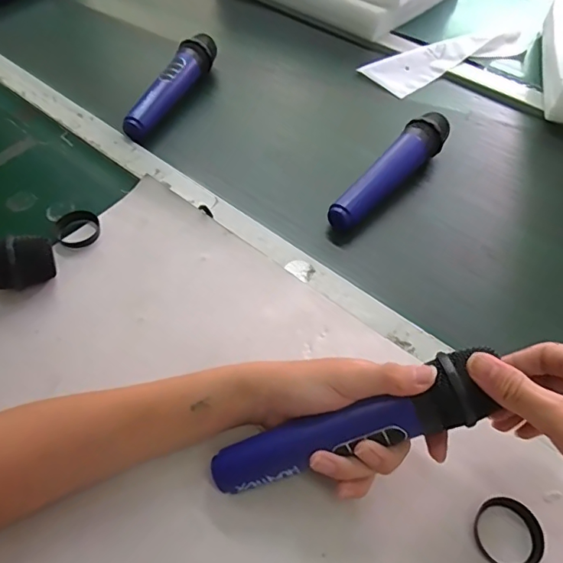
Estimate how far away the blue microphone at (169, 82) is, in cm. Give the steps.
Opposite edges: (210, 36), (132, 140)
Actual span across the view ≈ 16.7 cm
Apparent span = √((210 − 132)² + (140 − 36)²) = 130 px
Focal length ≈ 480 px
Depth = focal length × actual span ÷ apparent span = 480 × 16.7 ÷ 130 = 61.7 cm
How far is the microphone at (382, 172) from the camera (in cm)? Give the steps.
Opposite edges: (444, 117), (332, 229)
Actual span across the view ≈ 17.5 cm
Apparent span = √((444 − 332)² + (229 − 117)²) = 158 px
Depth = focal length × actual span ÷ apparent span = 480 × 17.5 ÷ 158 = 53.2 cm
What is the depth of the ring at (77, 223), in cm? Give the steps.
Opposite edges: (55, 229), (100, 229)
Actual span across the view ≈ 4.6 cm
Apparent span = 100 − 55 = 45 px
Depth = focal length × actual span ÷ apparent span = 480 × 4.6 ÷ 45 = 49.1 cm
